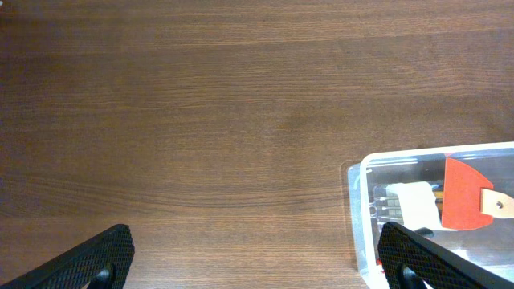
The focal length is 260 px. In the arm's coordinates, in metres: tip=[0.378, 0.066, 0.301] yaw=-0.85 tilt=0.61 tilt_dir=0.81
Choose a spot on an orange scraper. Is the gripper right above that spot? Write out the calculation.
Orange scraper: at (474, 204)
Where the gripper would land: (270, 197)
Error right in the picture ≈ 0.279 m
Error up in the picture ≈ -0.005 m
Picture right, in the arm's axes = (cos(yaw), sin(yaw)) = (cos(-0.85), sin(-0.85)) = (0.660, -0.751)
Picture up, in the arm's axes = (-sin(yaw), cos(yaw)) = (0.751, 0.660)
Move = error right · picture right + error up · picture up = 0.279 · (0.660, -0.751) + (-0.005) · (0.751, 0.660) = (0.180, -0.213) m
Target = tip + move = (0.378, 0.066) + (0.180, -0.213) = (0.558, -0.147) m
Distance to move = √(0.180² + (-0.213)²) = 0.279 m
Lined up (within 0.02 m)? 0.279 ≥ 0.02, so no
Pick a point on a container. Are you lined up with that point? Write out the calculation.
Container: at (483, 245)
Where the gripper would land: (270, 197)
Error right in the picture ≈ 0.310 m
Error up in the picture ≈ -0.064 m
Picture right, in the arm's axes = (cos(yaw), sin(yaw)) = (cos(-0.85), sin(-0.85)) = (0.660, -0.751)
Picture up, in the arm's axes = (-sin(yaw), cos(yaw)) = (0.751, 0.660)
Move = error right · picture right + error up · picture up = 0.310 · (0.660, -0.751) + (-0.064) · (0.751, 0.660) = (0.157, -0.275) m
Target = tip + move = (0.378, 0.066) + (0.157, -0.275) = (0.535, -0.209) m
Distance to move = √(0.157² + (-0.275)²) = 0.317 m
Lined up (within 0.02 m)? 0.317 ≥ 0.02, so no
